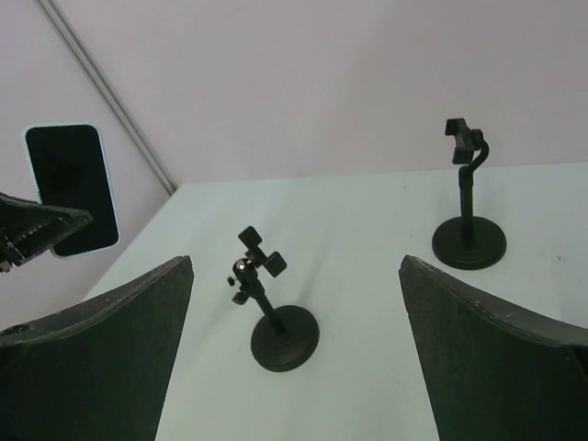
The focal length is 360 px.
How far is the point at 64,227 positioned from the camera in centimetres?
38.9

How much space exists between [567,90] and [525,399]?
691 millimetres

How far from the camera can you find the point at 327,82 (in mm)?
709

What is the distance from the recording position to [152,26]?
75.6 centimetres

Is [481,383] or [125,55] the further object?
[125,55]

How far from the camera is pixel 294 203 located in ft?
2.742

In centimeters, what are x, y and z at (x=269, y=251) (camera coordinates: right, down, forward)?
(-5.8, 5.8, 73.9)

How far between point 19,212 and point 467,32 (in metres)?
0.661

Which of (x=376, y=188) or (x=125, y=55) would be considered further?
(x=125, y=55)

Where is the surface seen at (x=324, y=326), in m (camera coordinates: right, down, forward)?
(0.042, 0.163, 0.565)

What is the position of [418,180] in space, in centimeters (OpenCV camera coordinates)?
(25.2, -8.9, 75.2)

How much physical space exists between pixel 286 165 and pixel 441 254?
458 millimetres

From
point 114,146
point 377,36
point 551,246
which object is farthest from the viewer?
point 114,146

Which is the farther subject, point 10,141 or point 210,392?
point 10,141

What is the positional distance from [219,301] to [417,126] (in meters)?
0.516

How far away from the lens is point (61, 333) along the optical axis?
7.3 cm

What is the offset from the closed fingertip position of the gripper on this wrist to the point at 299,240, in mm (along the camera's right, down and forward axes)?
(3, 18, 588)

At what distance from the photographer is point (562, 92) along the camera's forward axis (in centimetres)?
58.2

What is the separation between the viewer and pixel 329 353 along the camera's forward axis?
52.9 cm

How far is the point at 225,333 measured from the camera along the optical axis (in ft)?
2.028

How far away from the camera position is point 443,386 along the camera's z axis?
0.345ft

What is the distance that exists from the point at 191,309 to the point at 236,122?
0.445m

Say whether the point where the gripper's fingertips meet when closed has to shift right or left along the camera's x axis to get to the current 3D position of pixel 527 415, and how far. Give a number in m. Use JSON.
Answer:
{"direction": "right", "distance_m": 0.046}

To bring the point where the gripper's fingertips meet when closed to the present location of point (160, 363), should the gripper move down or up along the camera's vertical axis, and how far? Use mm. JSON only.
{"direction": "down", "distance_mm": 29}

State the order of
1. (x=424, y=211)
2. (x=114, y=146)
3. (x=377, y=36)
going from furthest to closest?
1. (x=114, y=146)
2. (x=424, y=211)
3. (x=377, y=36)

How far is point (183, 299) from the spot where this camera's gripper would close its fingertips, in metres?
0.046

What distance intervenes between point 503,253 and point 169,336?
0.560 meters
